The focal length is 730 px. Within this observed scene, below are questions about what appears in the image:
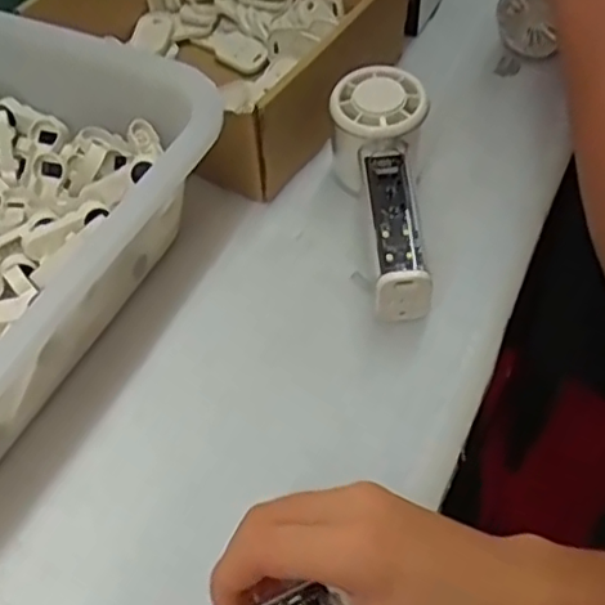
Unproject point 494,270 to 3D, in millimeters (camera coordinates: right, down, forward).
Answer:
(115, -18, 441)

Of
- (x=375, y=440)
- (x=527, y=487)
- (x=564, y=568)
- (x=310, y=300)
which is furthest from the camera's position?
(x=527, y=487)

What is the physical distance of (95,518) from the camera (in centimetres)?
34.8

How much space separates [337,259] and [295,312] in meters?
0.048

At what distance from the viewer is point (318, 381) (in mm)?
383

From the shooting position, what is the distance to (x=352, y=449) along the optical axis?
35.6 cm

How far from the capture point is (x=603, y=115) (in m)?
0.400

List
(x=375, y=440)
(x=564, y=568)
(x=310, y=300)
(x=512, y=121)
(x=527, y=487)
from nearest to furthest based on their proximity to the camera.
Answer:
(x=564, y=568)
(x=375, y=440)
(x=310, y=300)
(x=512, y=121)
(x=527, y=487)

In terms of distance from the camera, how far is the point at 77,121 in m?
0.469

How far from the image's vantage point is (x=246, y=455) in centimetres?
36.4

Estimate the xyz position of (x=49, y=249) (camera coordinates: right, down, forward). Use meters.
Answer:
(-0.134, -0.028, 0.394)

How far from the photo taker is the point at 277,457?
0.359 meters

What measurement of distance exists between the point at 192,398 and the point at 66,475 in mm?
74

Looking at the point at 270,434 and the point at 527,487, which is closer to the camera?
the point at 270,434

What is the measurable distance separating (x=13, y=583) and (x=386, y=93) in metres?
0.327

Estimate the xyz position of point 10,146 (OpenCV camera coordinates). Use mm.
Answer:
(-181, -96, 468)

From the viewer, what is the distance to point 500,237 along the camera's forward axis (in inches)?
18.12

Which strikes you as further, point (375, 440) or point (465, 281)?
point (465, 281)

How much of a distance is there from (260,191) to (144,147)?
0.075 m

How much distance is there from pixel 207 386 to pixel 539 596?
0.196 meters

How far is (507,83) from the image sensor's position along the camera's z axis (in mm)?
535

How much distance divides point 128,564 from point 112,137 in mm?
255

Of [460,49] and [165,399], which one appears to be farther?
[460,49]
